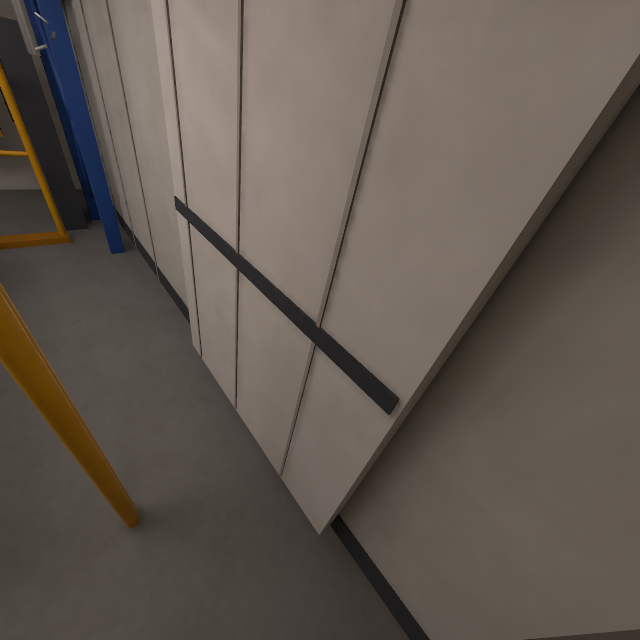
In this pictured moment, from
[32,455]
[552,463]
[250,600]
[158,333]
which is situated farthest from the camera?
[158,333]

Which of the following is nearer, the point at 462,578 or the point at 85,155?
the point at 462,578

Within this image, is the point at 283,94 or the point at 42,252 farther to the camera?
the point at 42,252

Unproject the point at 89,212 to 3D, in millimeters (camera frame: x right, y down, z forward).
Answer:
(-3503, -1634, 4185)

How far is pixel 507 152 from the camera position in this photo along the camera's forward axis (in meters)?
0.41

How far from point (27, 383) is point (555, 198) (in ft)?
4.25

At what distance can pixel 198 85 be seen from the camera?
1.00m

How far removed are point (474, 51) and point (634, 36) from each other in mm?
178

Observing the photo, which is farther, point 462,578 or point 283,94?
point 462,578

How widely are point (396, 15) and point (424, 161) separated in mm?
233

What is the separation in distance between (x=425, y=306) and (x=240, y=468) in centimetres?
187.8

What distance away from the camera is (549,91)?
0.36 metres

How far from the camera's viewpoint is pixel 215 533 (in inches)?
63.96

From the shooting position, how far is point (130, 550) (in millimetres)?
1499

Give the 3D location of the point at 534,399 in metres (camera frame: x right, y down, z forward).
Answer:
(0.463, 0.172, 0.594)

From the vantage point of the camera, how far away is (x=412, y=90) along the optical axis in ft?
1.59

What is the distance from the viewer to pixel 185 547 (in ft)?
5.09

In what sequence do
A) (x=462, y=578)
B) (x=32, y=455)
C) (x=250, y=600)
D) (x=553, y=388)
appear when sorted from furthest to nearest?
(x=32, y=455) → (x=250, y=600) → (x=462, y=578) → (x=553, y=388)

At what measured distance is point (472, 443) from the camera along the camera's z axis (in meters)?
0.74

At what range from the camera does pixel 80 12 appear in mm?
2245

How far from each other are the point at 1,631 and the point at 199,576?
807mm

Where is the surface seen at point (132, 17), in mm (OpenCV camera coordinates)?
(-1045, -1686, 1535)

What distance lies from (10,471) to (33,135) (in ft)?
12.06
